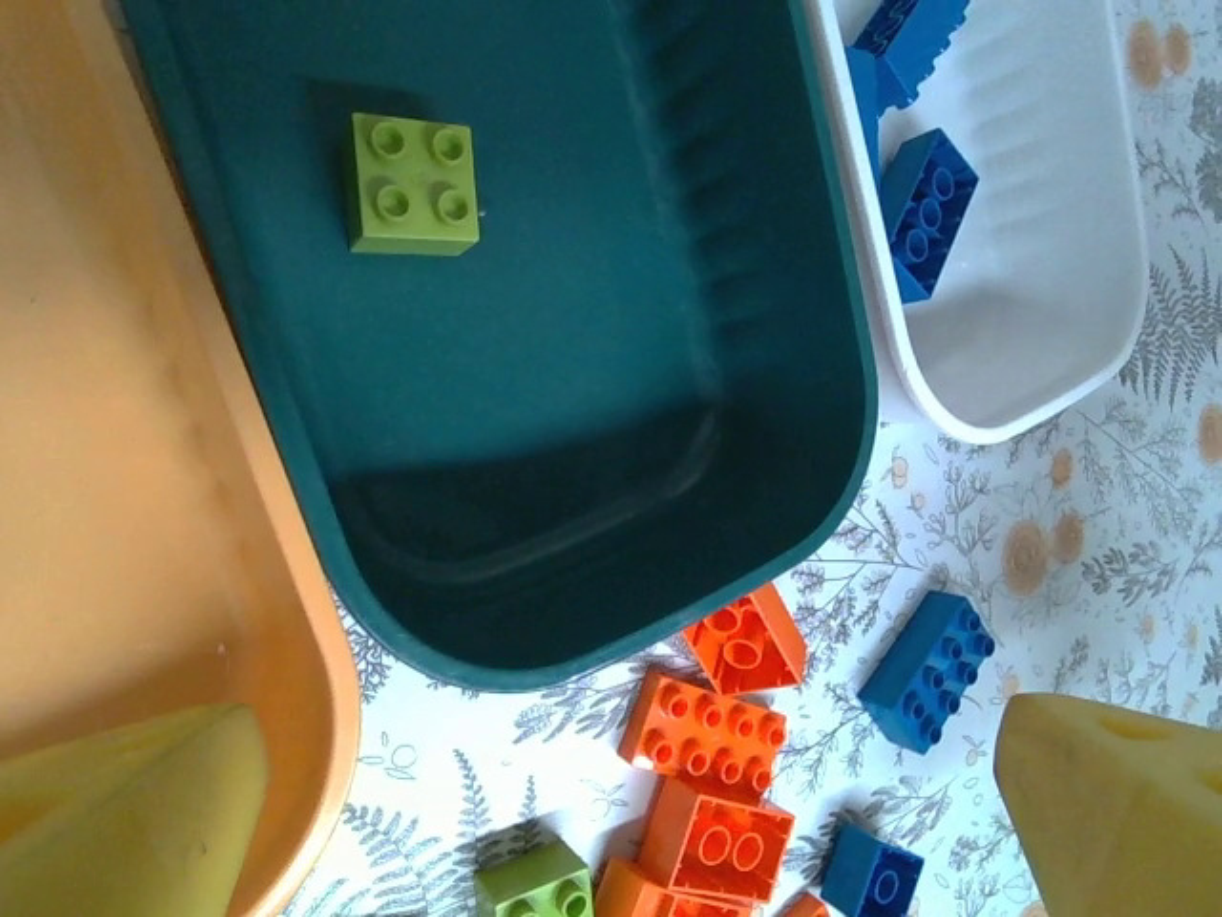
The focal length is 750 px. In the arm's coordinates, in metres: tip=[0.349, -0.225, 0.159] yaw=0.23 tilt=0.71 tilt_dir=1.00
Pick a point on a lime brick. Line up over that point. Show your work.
Lime brick: at (413, 205)
Spot straight below the gripper: (421, 617)
Offset right in the image: about 0.005 m
Offset up in the image: about 0.105 m
Image right, in the arm's axes = (cos(yaw), sin(yaw)) = (cos(0.23), sin(0.23)) = (0.974, 0.228)
Image up, in the arm's axes = (-sin(yaw), cos(yaw)) = (-0.228, 0.974)
Move = offset right * image right + offset up * image up = 0.005 * (0.974, 0.228) + 0.105 * (-0.228, 0.974) = (-0.019, 0.103) m
Goal = tip + move = (0.349, -0.225) + (-0.019, 0.103) = (0.330, -0.122) m
Distance to move = sqrt((-0.019)^2 + 0.103^2) = 0.105 m
Lined up already (within 0.02 m)? 0.105 >= 0.02, so no
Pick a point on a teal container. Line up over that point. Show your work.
Teal container: at (566, 434)
Spot straight below the gripper: (421, 617)
Offset right in the image: about 0.061 m
Offset up in the image: about 0.046 m
Image right, in the arm's axes = (cos(yaw), sin(yaw)) = (cos(0.23), sin(0.23)) = (0.974, 0.228)
Image up, in the arm's axes = (-sin(yaw), cos(yaw)) = (-0.228, 0.974)
Move = offset right * image right + offset up * image up = 0.061 * (0.974, 0.228) + 0.046 * (-0.228, 0.974) = (0.049, 0.059) m
Goal = tip + move = (0.349, -0.225) + (0.049, 0.059) = (0.398, -0.166) m
Distance to move = sqrt(0.049^2 + 0.059^2) = 0.077 m
Lined up already (within 0.02 m)? 0.077 >= 0.02, so no
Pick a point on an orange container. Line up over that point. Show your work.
Orange container: at (163, 587)
Spot straight below the gripper: (421, 617)
Offset right in the image: about -0.052 m
Offset up in the image: about 0.006 m
Image right, in the arm's axes = (cos(yaw), sin(yaw)) = (cos(0.23), sin(0.23)) = (0.974, 0.228)
Image up, in the arm's axes = (-sin(yaw), cos(yaw)) = (-0.228, 0.974)
Move = offset right * image right + offset up * image up = -0.052 * (0.974, 0.228) + 0.006 * (-0.228, 0.974) = (-0.052, -0.006) m
Goal = tip + move = (0.349, -0.225) + (-0.052, -0.006) = (0.297, -0.231) m
Distance to move = sqrt((-0.052)^2 + (-0.006)^2) = 0.052 m
Lined up already (within 0.02 m)? 0.052 >= 0.02, so no
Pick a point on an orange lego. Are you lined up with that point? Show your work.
Orange lego: at (749, 644)
Spot straight below the gripper: (421, 617)
Offset right in the image: about 0.123 m
Offset up in the image: about -0.028 m
Image right, in the arm's axes = (cos(yaw), sin(yaw)) = (cos(0.23), sin(0.23)) = (0.974, 0.228)
Image up, in the arm's axes = (-sin(yaw), cos(yaw)) = (-0.228, 0.974)
Move = offset right * image right + offset up * image up = 0.123 * (0.974, 0.228) + (-0.028) * (-0.228, 0.974) = (0.126, 0.001) m
Goal = tip + move = (0.349, -0.225) + (0.126, 0.001) = (0.475, -0.224) m
Distance to move = sqrt(0.126^2 + 0.001^2) = 0.126 m
Lined up (within 0.02 m)? 0.126 >= 0.02, so no
